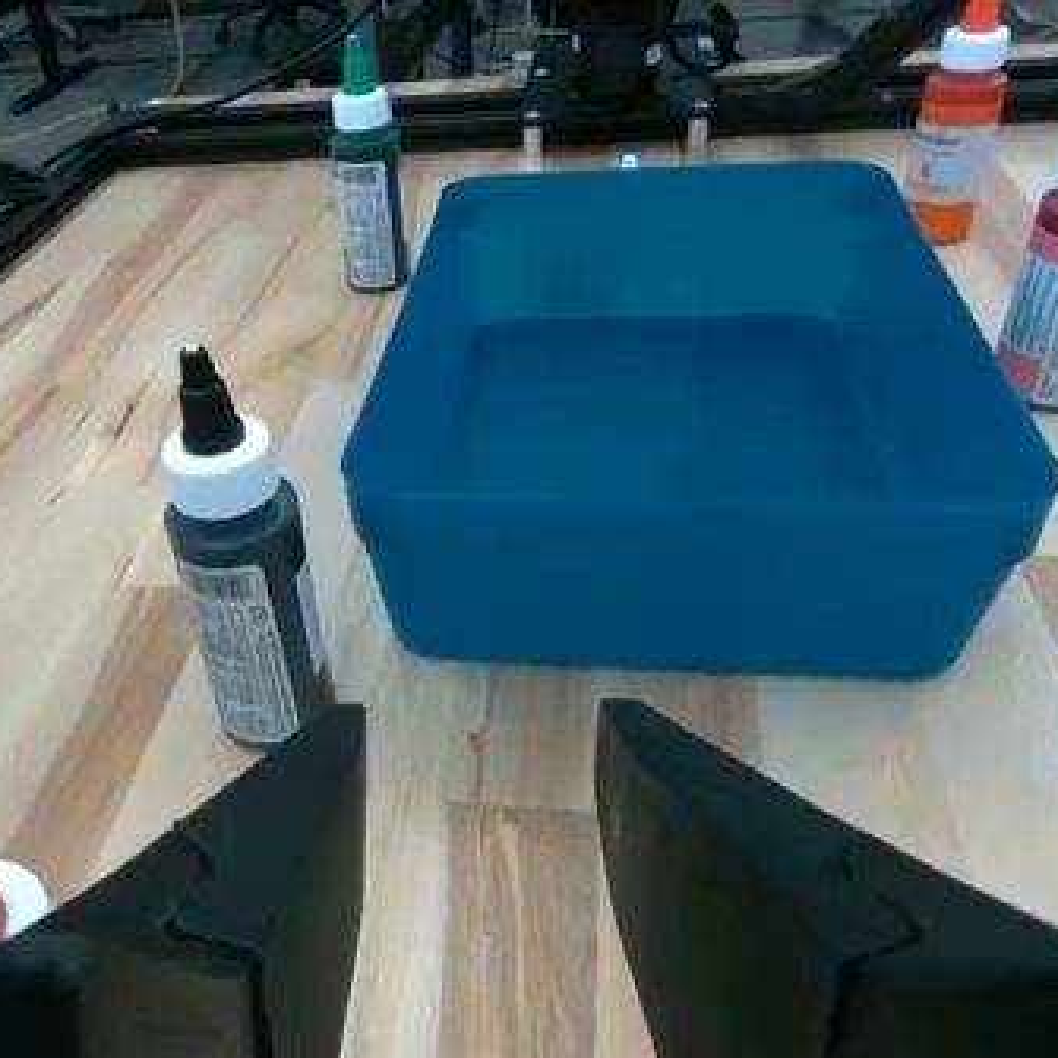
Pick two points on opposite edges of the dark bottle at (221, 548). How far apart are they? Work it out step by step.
Real span: about 3.2 cm
Endpoints: (177, 560), (300, 529)
Apparent span = sqrt((300 - 177)^2 + (560 - 529)^2) = 127 px
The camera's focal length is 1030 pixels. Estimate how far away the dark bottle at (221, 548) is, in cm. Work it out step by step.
Distance = focal length * real span / apparent span = 1030 * 3.2 / 127 = 26.0 cm
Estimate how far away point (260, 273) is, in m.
0.577
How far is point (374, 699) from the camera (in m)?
0.312
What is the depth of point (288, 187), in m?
0.677
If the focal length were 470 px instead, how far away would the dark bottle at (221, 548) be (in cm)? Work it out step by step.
Distance = focal length * real span / apparent span = 470 * 3.2 / 127 = 11.8 cm
